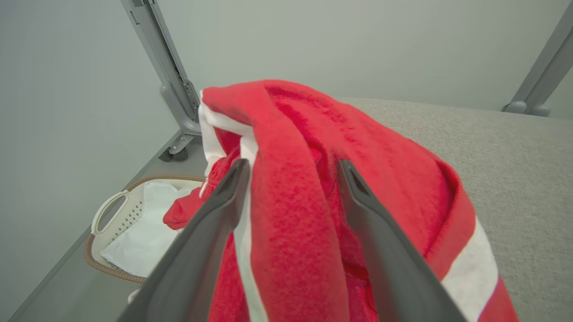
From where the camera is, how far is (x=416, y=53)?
0.505 m

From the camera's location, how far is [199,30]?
63.6 cm

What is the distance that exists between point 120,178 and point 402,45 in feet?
2.678

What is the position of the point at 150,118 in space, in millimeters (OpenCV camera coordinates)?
(-422, -112, 672)

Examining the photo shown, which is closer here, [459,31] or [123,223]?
[459,31]

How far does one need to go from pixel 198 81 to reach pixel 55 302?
69.9 centimetres

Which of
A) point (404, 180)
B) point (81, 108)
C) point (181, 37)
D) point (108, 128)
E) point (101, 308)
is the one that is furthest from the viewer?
point (181, 37)

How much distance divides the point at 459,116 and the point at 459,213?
0.232m

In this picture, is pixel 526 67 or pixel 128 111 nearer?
pixel 526 67

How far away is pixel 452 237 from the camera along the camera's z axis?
110mm

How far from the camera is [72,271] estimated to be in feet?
1.569

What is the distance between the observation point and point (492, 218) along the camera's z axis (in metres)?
0.177

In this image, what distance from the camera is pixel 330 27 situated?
526mm

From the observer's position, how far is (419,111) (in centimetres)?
29.9

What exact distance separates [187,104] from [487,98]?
2.944ft

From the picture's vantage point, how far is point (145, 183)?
0.569m

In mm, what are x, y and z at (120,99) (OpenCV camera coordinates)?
(-444, -148, 573)

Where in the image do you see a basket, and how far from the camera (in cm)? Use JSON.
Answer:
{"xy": [103, 210], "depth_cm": 48.9}
